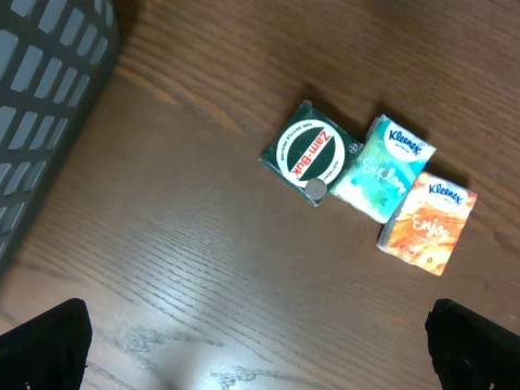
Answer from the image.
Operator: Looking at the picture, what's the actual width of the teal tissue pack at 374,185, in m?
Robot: 0.048
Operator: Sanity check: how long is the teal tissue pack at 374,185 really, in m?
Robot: 0.073
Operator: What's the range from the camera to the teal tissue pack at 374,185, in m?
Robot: 0.280
